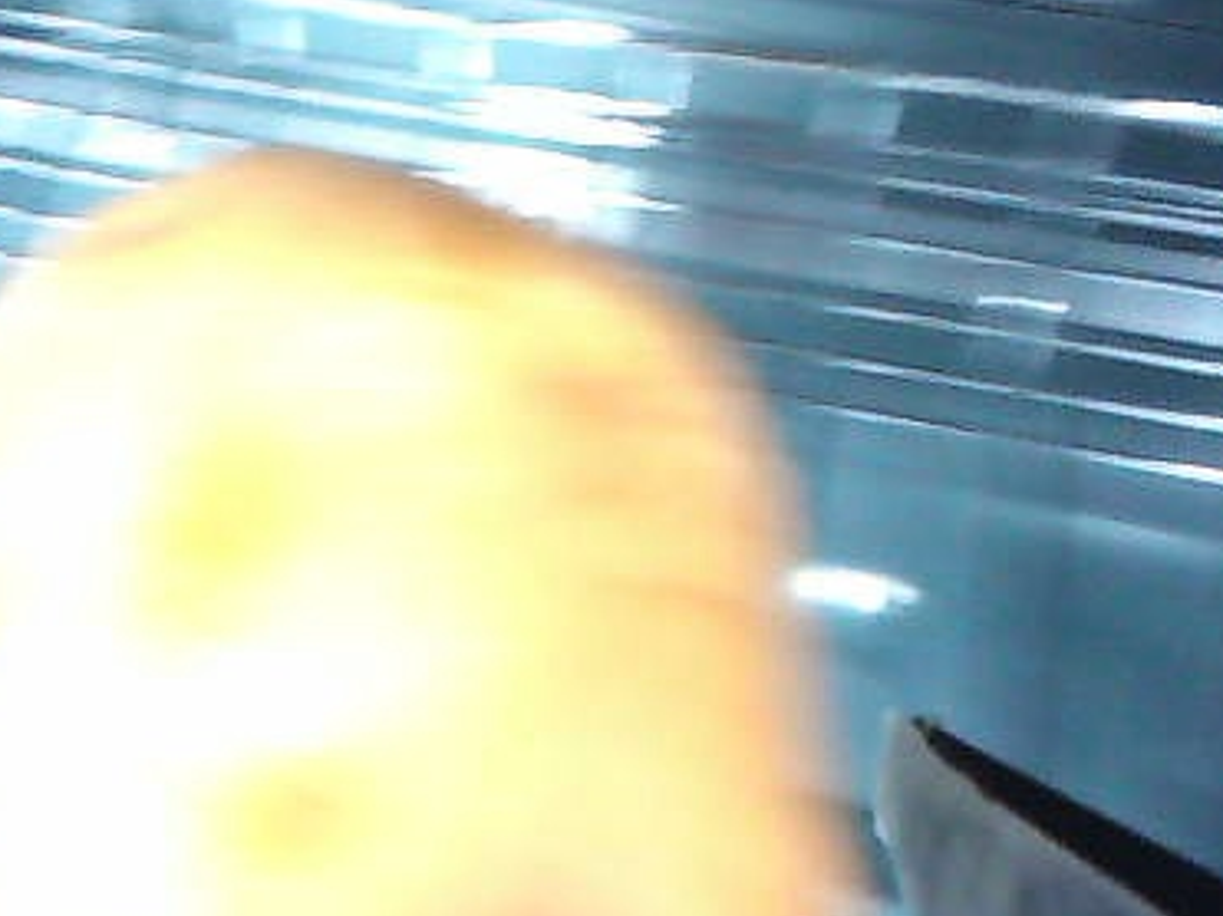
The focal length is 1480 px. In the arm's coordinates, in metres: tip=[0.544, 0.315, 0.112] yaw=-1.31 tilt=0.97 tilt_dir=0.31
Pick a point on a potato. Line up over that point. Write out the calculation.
Potato: at (347, 703)
Spot straight below the gripper: (401, 750)
Offset right in the picture: about 0.000 m
Offset up in the picture: about -0.018 m (as if seen from straight overhead; perspective puts the point's pixel above the landing spot)
Picture right, in the arm's axes = (cos(yaw), sin(yaw)) = (cos(-1.31), sin(-1.31)) = (0.258, -0.966)
Picture up, in the arm's axes = (-sin(yaw), cos(yaw)) = (0.966, 0.258)
Move = offset right * picture right + offset up * picture up = 0.000 * (0.258, -0.966) + (-0.018) * (0.966, 0.258) = (-0.017, -0.005) m
Goal = tip + move = (0.544, 0.315) + (-0.017, -0.005) = (0.527, 0.310) m
Length of the move = sqrt((-0.017)^2 + (-0.005)^2) = 0.018 m
Lined up to begin with (within 0.02 m)? 0.018 < 0.02, so yes
